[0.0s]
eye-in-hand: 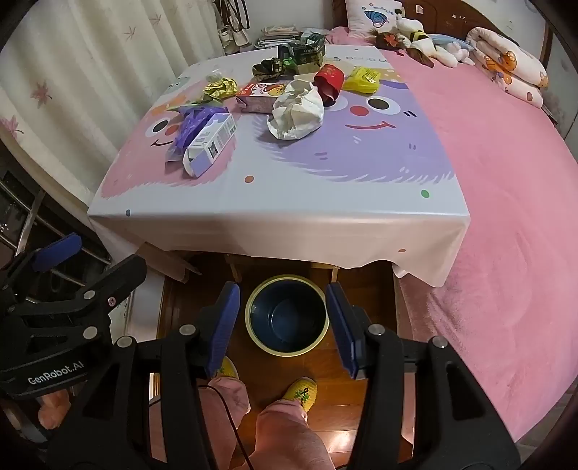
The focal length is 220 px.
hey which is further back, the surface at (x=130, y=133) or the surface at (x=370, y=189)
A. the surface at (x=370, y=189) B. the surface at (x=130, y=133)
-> B
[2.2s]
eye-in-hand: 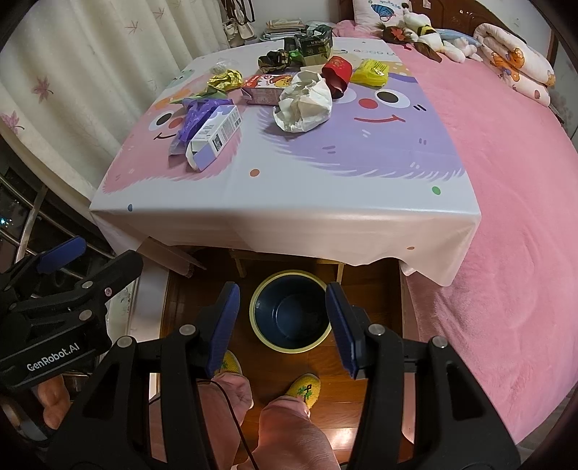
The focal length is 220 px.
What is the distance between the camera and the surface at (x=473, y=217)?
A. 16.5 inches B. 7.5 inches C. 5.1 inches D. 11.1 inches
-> B
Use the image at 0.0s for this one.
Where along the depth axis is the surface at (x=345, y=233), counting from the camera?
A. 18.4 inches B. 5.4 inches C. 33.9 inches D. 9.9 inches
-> D
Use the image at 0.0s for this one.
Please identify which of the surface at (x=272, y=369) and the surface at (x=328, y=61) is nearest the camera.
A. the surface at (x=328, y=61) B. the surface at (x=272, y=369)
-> A
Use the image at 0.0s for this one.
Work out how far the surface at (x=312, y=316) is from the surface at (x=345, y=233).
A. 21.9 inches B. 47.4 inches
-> A
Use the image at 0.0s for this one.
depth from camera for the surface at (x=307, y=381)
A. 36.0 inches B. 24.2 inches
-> B
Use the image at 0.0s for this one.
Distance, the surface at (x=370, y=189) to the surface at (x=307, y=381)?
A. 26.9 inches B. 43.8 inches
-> A
